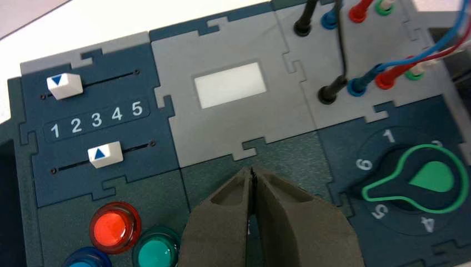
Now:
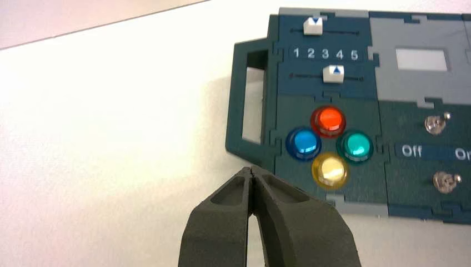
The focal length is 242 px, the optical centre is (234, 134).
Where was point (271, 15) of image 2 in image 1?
[9, 81]
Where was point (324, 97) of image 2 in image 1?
[105, 190]
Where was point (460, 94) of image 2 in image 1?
[286, 122]
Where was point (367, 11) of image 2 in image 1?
[147, 33]
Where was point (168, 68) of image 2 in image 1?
out of view
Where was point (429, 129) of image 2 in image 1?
hidden
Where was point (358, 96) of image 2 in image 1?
[152, 172]
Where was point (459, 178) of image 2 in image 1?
hidden
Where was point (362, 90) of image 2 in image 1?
[157, 160]
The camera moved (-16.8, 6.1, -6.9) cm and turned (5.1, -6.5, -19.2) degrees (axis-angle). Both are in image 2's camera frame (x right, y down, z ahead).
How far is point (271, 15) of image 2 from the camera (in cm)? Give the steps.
Match in image 1: (9, 81)
Lens distortion: small
Corrected for the turn = (9, 81) rotated by (-5.1, 6.5, 19.2) degrees = (82, 48)
Disparity in x = 82 - 271 = -189 px
Pixels from centre = 82 - 234 = -152 px
Depth = (focal length × move right - pixels from centre × move ahead) / disparity = (242 × (-16.8) - (-152) × (-6.9)) / (-189) = (-4065.6 - 1048.8) / (-189) = -5114.4 / (-189) = 27.1 cm
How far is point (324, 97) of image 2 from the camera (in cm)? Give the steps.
Match in image 1: (105, 190)
Lens distortion: small
Corrected for the turn = (105, 190) rotated by (-5.1, 6.5, 19.2) degrees = (122, 169)
Disparity in x = 122 - 324 = -202 px
Pixels from centre = 122 - 234 = -112 px
Depth = (focal length × move right - pixels from centre × move ahead) / disparity = (242 × (-16.8) - (-112) × (-6.9)) / (-202) = (-4065.6 - 772.8) / (-202) = -4838.4 / (-202) = 24.0 cm
